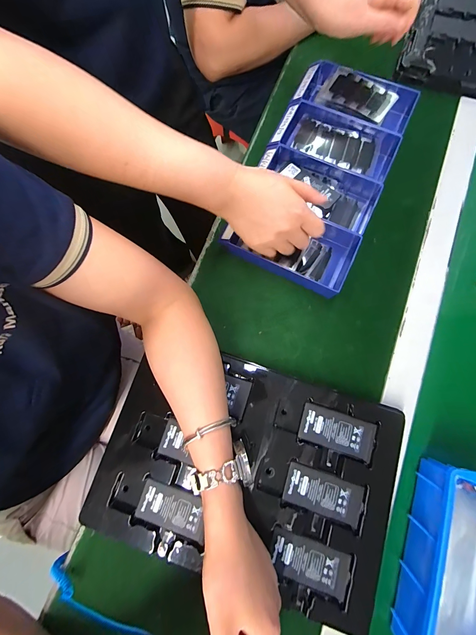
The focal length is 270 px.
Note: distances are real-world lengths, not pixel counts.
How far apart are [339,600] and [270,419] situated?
0.187 metres

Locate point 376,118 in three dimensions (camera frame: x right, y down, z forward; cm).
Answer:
(20.8, -30.2, 38.6)

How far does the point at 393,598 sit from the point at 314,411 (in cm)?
21.7

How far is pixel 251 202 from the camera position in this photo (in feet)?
0.933

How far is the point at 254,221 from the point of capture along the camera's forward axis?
0.300m

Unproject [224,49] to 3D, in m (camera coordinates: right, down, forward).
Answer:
(-0.022, -0.438, 0.408)

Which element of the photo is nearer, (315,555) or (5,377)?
(5,377)

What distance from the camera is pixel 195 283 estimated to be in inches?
15.87

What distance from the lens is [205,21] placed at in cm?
39.1

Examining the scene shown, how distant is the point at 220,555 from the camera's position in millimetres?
263

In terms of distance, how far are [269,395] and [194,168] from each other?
27.7 centimetres

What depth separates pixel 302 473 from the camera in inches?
13.33

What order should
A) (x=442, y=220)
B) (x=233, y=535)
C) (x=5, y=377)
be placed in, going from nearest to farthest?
1. (x=5, y=377)
2. (x=233, y=535)
3. (x=442, y=220)

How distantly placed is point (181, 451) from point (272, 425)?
115 mm

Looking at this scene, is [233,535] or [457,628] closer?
[233,535]

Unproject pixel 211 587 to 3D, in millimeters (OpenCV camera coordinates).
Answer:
(-22, 227, 253)

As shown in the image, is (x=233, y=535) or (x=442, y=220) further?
(x=442, y=220)

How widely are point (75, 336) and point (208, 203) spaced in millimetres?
220

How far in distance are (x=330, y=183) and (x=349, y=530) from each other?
443mm

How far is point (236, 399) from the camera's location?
353mm

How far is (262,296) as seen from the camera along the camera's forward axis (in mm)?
395

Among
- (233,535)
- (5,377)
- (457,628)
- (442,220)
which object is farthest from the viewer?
(442,220)

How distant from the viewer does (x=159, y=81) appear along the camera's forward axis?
36.2 centimetres
